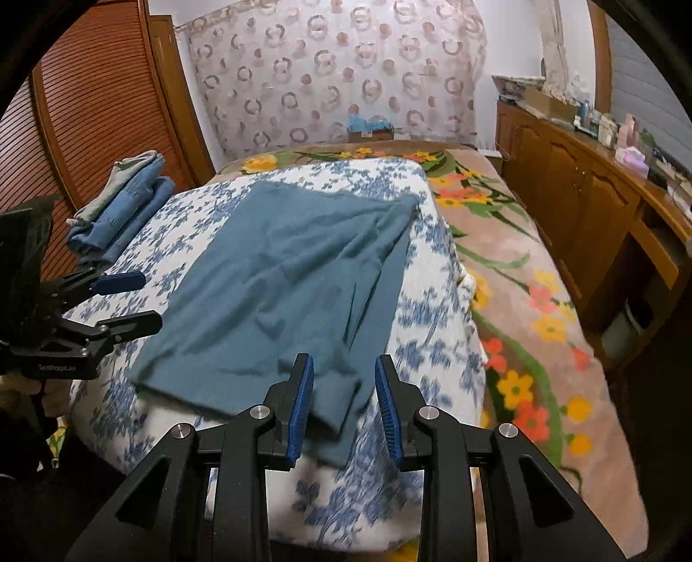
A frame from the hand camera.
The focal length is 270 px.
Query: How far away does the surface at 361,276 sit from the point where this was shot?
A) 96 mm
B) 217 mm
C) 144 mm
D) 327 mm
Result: B)
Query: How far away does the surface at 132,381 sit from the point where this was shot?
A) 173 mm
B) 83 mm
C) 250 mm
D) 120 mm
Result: A)
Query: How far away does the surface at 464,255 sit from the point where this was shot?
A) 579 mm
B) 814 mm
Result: A)
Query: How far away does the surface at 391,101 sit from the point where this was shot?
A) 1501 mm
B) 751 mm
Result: A)
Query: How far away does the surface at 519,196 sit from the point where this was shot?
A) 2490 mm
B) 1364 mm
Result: B)
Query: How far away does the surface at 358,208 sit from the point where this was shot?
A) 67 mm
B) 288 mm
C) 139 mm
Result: B)
